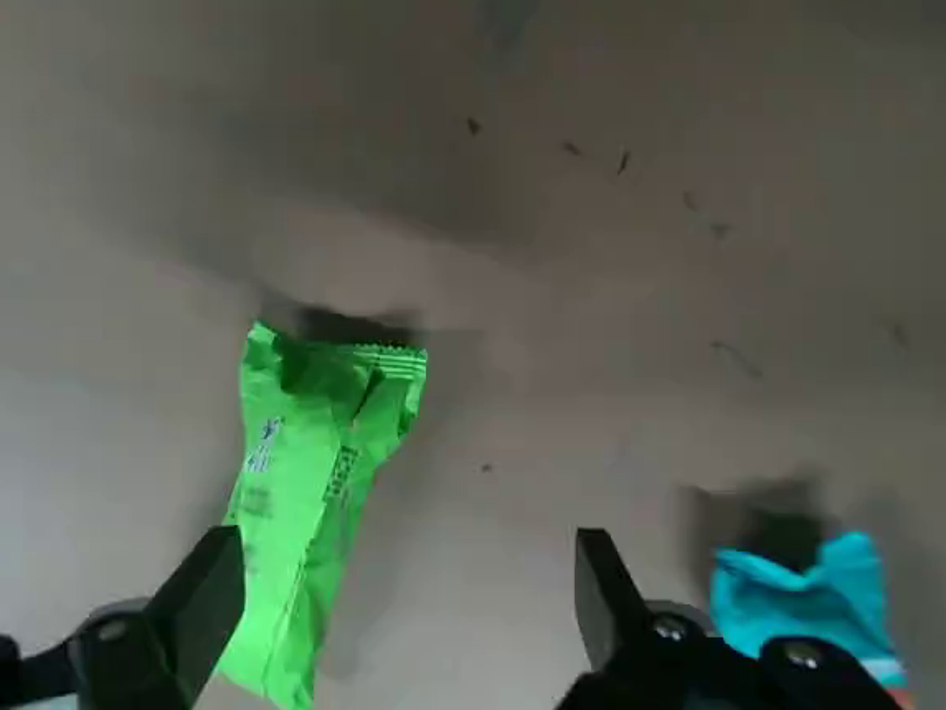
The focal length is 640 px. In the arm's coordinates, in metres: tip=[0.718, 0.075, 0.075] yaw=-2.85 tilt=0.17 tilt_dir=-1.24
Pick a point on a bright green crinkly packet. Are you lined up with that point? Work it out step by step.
Bright green crinkly packet: pixel (314, 529)
Going straight down, the gripper lands at: (425, 484)
Error right in the image ≈ -0.029 m
Error up in the image ≈ -0.004 m
Image right, in the arm's axes = (cos(yaw), sin(yaw)) = (cos(-2.85), sin(-2.85)) = (-0.958, -0.287)
Image up, in the arm's axes = (-sin(yaw), cos(yaw)) = (0.287, -0.958)
Move = error right * image right + error up * image up = -0.029 * (-0.958, -0.287) + (-0.004) * (0.287, -0.958) = (0.027, 0.012) m
New position = tip + move = (0.718, 0.075) + (0.027, 0.012) = (0.745, 0.087) m
Length of the move = sqrt(0.027^2 + 0.012^2) = 0.030 m
Lined up (within 0.02 m)? 0.030 >= 0.02, so no
